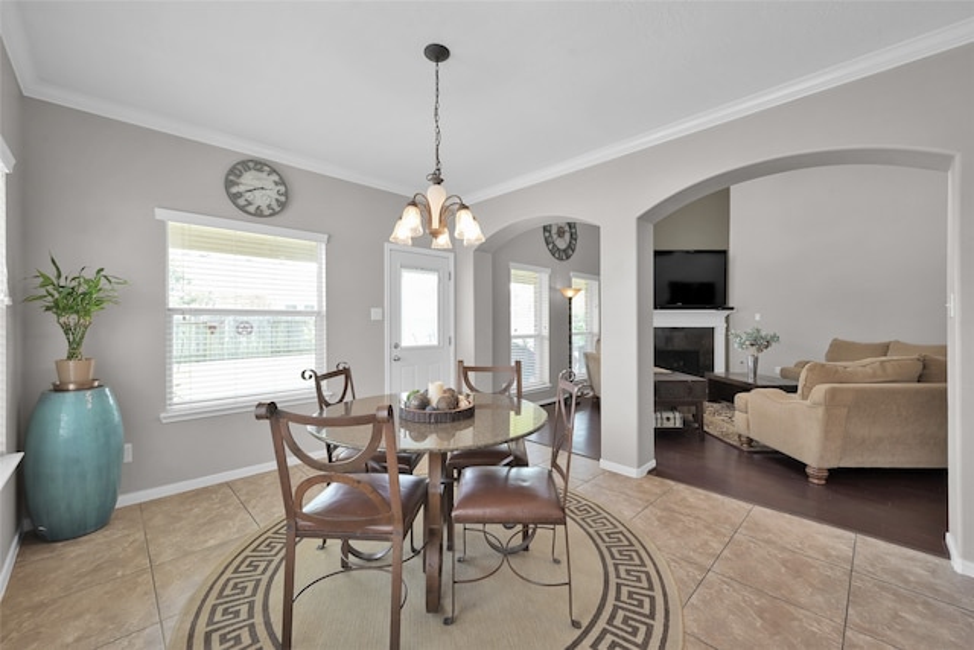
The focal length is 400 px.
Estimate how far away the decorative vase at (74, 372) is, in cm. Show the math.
Endpoints: (56, 373), (94, 373)
Physical span ≈ 21.5 cm
Span in pixels = 94 - 56 = 38 px
Distance = focal length · physical span / span in pixels = 400 · 21.5 / 38 = 226.3 cm
